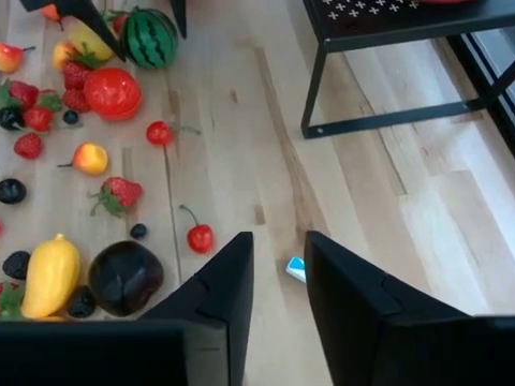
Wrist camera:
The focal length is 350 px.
[request] To push the dark berry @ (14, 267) off the farther of the photo's left and right edges, which side of it do I poke, left or right?
[reply] Left
[request] If the goal is to get the dark berry farther from the photo's vertical midline, should I tap its right or left side?
[reply] Right
